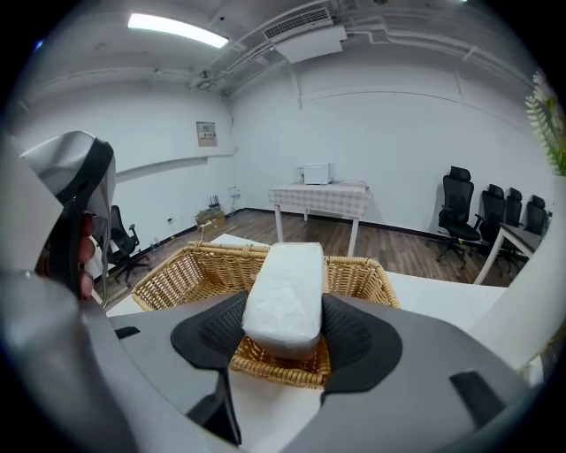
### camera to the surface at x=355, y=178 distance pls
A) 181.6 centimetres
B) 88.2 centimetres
A) 181.6 centimetres

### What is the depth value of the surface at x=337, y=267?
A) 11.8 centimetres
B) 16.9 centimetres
B) 16.9 centimetres

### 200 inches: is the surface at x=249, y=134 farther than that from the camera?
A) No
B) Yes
A) No

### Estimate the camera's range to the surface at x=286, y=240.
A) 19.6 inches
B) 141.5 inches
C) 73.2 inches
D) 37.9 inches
C) 73.2 inches

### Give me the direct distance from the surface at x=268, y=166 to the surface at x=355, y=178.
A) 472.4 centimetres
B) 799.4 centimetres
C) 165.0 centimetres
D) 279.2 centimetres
C) 165.0 centimetres

